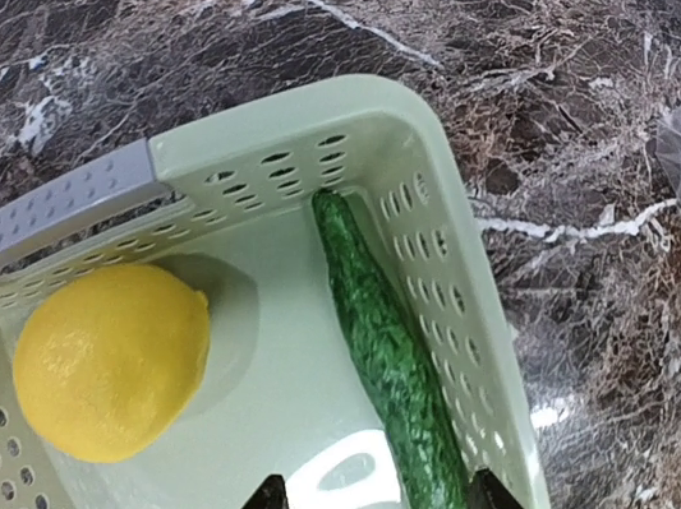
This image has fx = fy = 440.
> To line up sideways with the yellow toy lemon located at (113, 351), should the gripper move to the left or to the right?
left
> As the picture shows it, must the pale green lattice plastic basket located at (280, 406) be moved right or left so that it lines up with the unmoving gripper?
right
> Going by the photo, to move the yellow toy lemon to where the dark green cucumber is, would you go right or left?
right
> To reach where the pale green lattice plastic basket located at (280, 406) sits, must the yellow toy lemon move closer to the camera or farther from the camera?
farther
